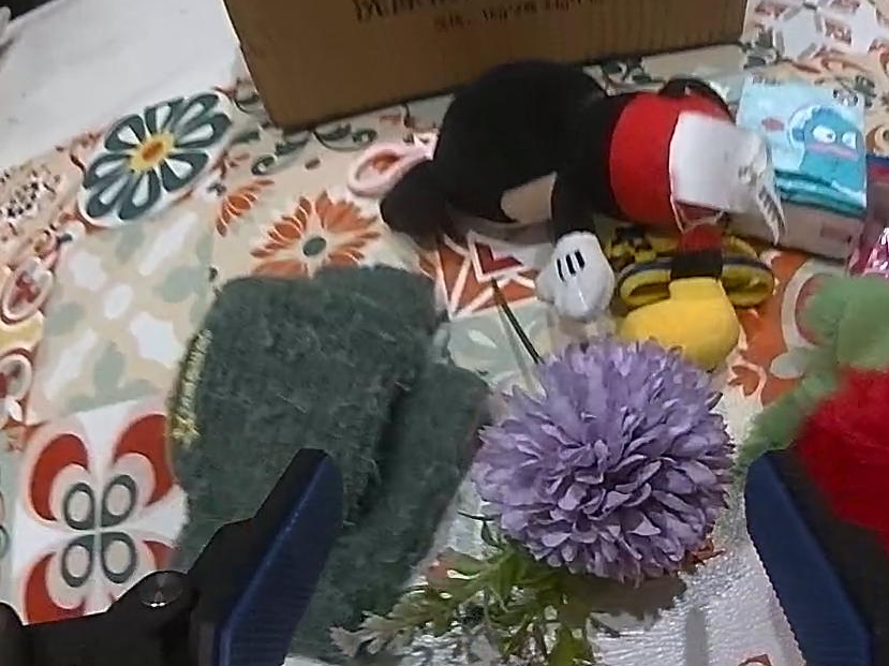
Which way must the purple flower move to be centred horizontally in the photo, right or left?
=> left
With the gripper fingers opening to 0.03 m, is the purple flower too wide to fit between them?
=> yes
